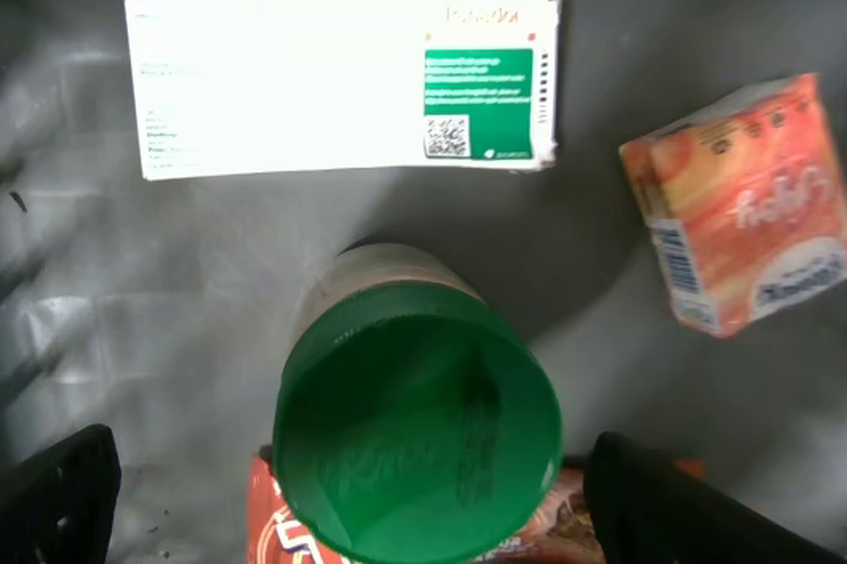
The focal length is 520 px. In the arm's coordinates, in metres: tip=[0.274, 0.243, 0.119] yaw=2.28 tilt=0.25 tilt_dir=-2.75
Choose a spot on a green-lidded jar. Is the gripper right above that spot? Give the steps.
Green-lidded jar: at (417, 419)
Going straight down, the gripper lands at: (347, 448)
Gap right in the image: about 0.014 m
Gap up in the image: about 0.005 m
Image right, in the arm's axes = (cos(yaw), sin(yaw)) = (cos(2.28), sin(2.28)) = (-0.651, 0.759)
Image up, in the arm's axes = (-sin(yaw), cos(yaw)) = (-0.759, -0.651)
Move = gap right * image right + gap up * image up = 0.014 * (-0.651, 0.759) + 0.005 * (-0.759, -0.651) = (-0.013, 0.007) m
Target = tip + move = (0.274, 0.243) + (-0.013, 0.007) = (0.261, 0.250) m
Length of the move = sqrt((-0.013)^2 + 0.007^2) = 0.015 m
Lined up (within 0.02 m)? 0.015 < 0.02, so yes
